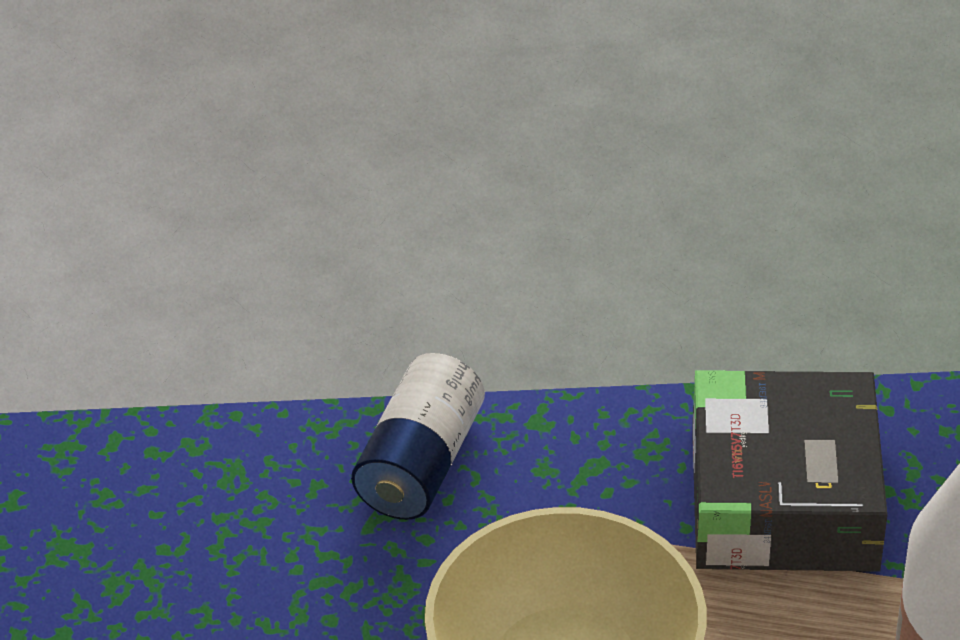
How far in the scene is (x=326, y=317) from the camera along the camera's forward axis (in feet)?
7.543

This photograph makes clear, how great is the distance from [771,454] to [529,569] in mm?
102

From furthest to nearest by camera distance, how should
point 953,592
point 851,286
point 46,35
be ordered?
point 46,35
point 851,286
point 953,592

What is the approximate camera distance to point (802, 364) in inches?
88.42

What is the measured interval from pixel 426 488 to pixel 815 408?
0.153m

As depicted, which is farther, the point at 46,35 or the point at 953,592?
the point at 46,35

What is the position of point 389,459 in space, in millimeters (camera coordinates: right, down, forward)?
(-35, 53, 1018)

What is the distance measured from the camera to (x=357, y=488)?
1.036 metres

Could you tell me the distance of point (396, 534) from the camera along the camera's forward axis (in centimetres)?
103.5

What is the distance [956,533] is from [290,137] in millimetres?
1699

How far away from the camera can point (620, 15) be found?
258.8 centimetres

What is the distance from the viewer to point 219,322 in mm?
2298

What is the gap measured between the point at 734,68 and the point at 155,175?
0.555 metres

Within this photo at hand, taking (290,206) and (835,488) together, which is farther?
(290,206)

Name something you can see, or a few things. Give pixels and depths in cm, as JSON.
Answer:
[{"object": "box", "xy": [787, 471], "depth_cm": 100.7}]

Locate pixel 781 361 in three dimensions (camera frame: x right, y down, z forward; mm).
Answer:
(254, 35, 2249)

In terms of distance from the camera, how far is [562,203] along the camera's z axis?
239.6cm

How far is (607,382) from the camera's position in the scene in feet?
7.336
